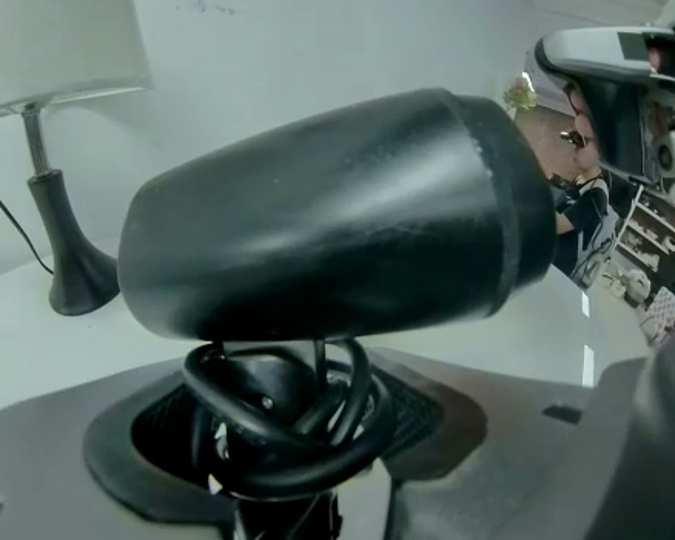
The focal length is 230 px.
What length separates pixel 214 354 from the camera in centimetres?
9.2

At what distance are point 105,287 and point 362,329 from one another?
26.0 centimetres

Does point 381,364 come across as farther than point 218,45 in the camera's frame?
No

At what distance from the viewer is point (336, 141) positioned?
60mm

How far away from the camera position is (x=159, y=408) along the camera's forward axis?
60mm

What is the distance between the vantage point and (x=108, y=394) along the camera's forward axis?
0.168 ft

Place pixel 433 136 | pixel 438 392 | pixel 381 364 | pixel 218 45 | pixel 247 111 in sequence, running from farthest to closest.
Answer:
pixel 247 111
pixel 218 45
pixel 381 364
pixel 438 392
pixel 433 136

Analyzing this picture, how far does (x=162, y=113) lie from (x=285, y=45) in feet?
0.70

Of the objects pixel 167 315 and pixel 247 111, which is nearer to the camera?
pixel 167 315

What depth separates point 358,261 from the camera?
0.212 ft

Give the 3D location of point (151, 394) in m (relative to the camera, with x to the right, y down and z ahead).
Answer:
(-0.061, 0.045, 0.060)

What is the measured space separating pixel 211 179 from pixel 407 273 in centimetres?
6.8

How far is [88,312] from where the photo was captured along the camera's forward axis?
0.16m

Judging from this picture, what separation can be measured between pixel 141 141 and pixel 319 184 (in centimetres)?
31.6

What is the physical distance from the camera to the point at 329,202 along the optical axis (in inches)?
2.38

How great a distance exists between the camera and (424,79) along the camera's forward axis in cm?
50.7

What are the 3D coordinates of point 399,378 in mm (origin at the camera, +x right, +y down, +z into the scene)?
(24, 41, 87)

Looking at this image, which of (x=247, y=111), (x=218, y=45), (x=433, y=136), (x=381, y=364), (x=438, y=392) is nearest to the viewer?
(x=433, y=136)

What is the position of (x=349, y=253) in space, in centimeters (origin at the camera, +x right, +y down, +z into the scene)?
(0.3, -0.4, 6.4)

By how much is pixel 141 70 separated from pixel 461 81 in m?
0.95

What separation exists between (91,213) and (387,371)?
38.3 cm

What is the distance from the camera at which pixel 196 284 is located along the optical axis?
0.234 ft

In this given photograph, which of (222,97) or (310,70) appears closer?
(222,97)
